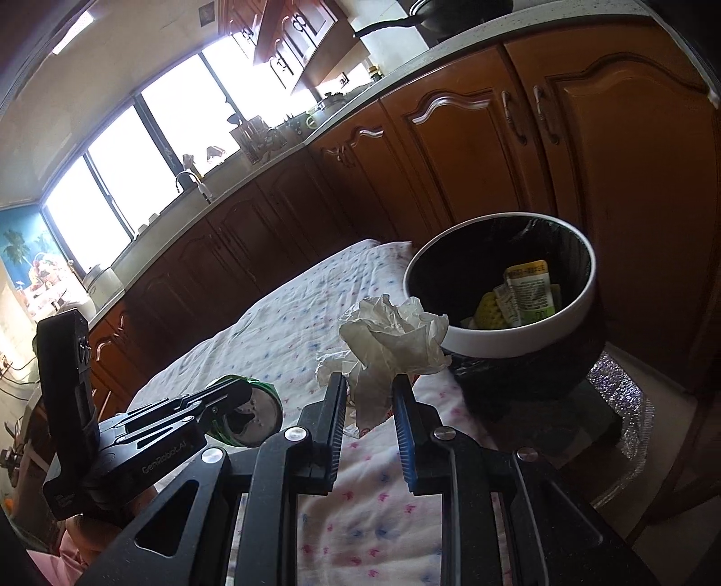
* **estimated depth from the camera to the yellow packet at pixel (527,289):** 10.6 inches
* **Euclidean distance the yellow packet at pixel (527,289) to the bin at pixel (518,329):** 4.9 inches
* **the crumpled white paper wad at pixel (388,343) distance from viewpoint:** 5.3 inches
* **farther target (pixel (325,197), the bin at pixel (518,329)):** Pixel (325,197)
